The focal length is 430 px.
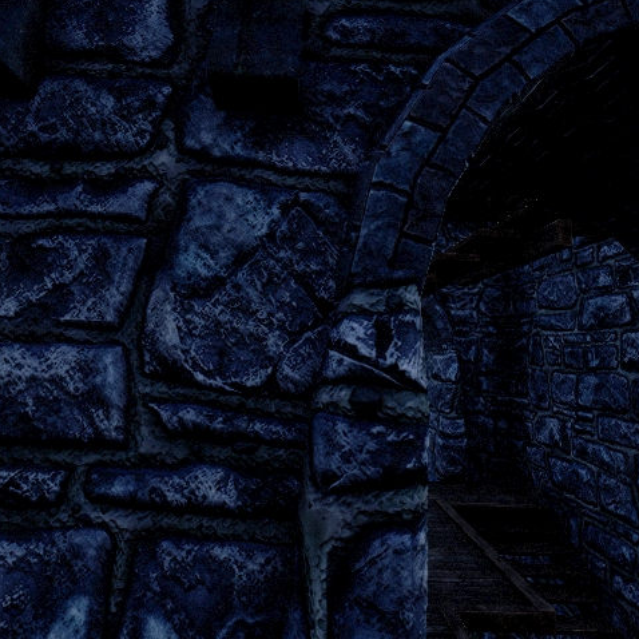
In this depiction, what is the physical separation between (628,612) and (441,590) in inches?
132

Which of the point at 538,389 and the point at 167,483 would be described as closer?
the point at 167,483

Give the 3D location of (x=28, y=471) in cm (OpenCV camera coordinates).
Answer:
(-100, 52, 147)

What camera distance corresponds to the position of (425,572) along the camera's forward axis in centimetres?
140

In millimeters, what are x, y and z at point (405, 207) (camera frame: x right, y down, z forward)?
(311, -408, 1539)

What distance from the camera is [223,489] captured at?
1.51 metres

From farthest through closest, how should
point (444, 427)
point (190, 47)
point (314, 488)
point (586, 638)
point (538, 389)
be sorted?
1. point (444, 427)
2. point (538, 389)
3. point (586, 638)
4. point (190, 47)
5. point (314, 488)

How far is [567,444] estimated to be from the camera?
7.78 meters

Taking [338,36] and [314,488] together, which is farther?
[338,36]

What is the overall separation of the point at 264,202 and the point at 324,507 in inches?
42.0

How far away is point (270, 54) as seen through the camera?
1430 millimetres

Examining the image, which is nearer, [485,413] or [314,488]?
[314,488]

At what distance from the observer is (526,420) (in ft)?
30.0

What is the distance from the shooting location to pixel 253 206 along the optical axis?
5.19 feet

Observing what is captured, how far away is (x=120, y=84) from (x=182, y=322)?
0.96 m

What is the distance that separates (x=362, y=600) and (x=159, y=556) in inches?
27.1

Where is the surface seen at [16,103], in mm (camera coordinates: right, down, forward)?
(-1153, -824, 1555)

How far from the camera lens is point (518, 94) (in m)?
1.61

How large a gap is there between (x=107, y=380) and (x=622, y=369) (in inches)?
286

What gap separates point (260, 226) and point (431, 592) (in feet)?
16.8

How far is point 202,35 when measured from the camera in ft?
5.30

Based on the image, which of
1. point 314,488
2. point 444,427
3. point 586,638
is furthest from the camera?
point 444,427

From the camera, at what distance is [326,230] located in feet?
5.22
